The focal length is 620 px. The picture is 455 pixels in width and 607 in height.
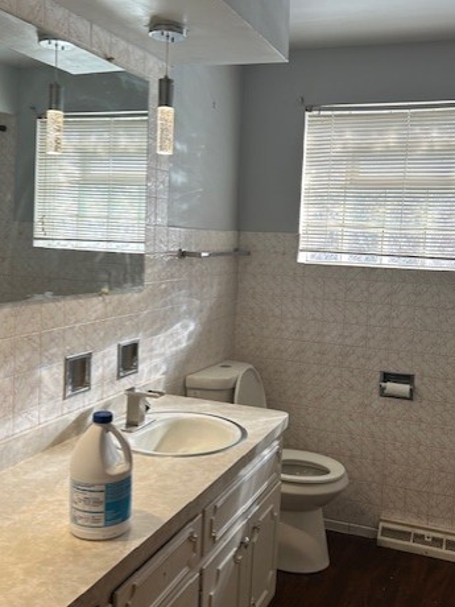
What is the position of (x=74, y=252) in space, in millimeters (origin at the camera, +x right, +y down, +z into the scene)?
(-495, -165, 2032)

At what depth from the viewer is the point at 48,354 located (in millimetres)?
1913

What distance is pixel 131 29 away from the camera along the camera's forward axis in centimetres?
202

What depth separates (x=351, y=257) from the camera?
10.4 feet

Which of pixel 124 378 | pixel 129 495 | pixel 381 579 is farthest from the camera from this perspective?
pixel 381 579

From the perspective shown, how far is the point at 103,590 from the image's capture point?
128 cm

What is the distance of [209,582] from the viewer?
183cm

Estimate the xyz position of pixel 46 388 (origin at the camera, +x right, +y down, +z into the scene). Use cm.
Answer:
(-55, 26, 192)

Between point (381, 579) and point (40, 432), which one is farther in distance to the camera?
point (381, 579)

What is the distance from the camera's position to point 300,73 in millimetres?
3168

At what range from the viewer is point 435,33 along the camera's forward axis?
279cm

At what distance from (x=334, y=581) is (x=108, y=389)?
4.61 ft

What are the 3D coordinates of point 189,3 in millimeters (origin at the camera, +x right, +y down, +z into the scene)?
(-109, -854, 1754)

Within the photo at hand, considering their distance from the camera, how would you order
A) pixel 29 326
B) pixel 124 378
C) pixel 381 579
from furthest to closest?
pixel 381 579 → pixel 124 378 → pixel 29 326

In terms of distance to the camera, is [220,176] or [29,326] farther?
[220,176]

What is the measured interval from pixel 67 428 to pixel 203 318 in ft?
3.57

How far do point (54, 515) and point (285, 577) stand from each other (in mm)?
1652

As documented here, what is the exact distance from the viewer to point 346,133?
3.12 meters

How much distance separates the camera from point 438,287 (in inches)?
117

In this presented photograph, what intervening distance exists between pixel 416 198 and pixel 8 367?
2.09 meters

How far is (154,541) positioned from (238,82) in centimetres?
245

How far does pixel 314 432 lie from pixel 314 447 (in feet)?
0.28

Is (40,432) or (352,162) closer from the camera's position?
(40,432)
